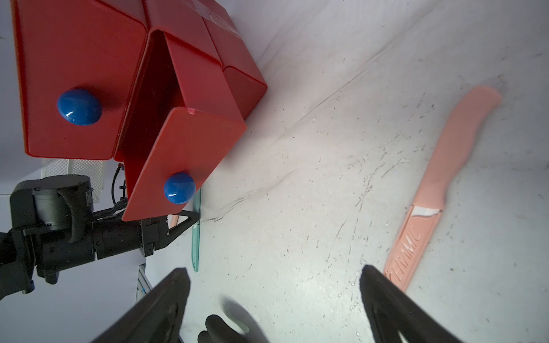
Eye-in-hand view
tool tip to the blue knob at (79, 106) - 21.8 cm
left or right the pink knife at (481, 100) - right
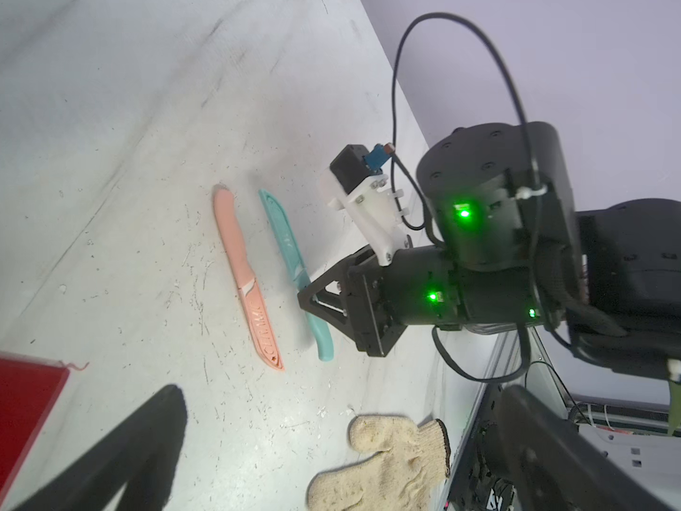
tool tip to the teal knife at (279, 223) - 26.2 cm
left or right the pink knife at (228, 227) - left
